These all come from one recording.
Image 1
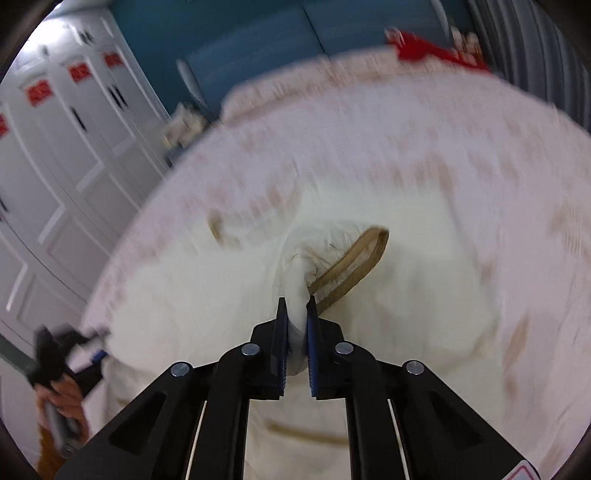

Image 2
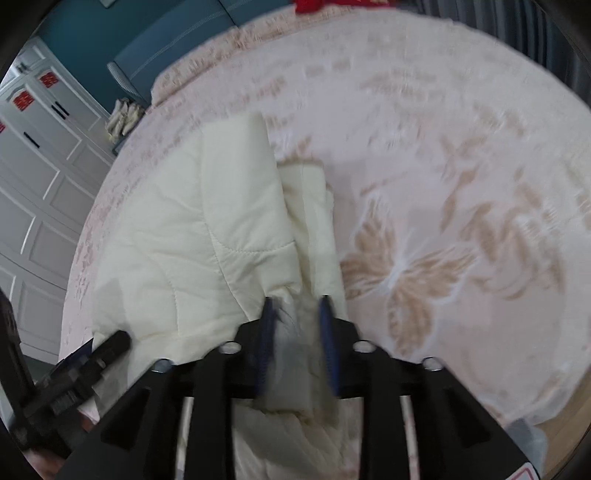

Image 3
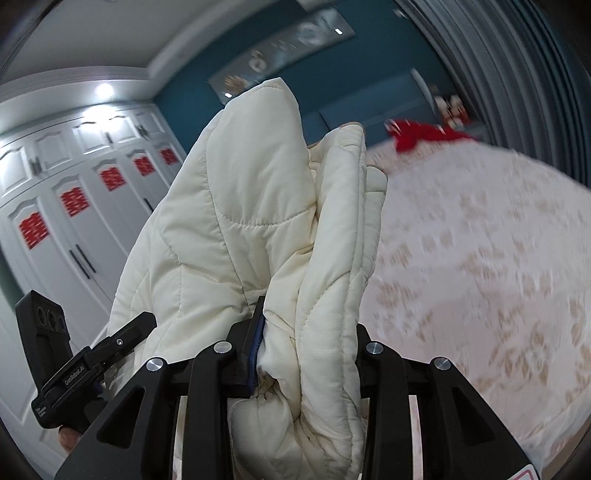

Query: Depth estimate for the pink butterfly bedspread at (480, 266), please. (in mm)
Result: It's about 433 mm away.
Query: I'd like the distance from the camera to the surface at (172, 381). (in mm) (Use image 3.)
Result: It's about 61 mm away.
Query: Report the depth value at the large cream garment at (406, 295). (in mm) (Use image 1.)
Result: 209 mm.
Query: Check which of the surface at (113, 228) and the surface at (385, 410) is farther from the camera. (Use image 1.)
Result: The surface at (113, 228) is farther.
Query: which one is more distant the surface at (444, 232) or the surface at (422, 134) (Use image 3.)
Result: The surface at (422, 134) lies farther out.
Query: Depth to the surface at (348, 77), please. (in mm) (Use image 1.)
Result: Somewhere near 878 mm.
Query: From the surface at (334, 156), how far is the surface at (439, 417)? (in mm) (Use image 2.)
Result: About 255 mm, straight-line.
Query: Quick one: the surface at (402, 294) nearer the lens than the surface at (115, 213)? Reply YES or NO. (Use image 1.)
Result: YES
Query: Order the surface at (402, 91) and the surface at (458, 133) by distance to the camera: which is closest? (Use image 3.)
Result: Closer: the surface at (458, 133)
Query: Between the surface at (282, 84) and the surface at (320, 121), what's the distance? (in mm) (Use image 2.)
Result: 224 mm
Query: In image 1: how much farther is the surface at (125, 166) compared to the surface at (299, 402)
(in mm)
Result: Close to 1020 mm.
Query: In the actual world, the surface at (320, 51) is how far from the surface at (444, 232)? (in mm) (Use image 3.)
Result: Best guess: 1886 mm.
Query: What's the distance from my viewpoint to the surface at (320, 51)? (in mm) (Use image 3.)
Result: The surface at (320, 51) sits about 1448 mm away.
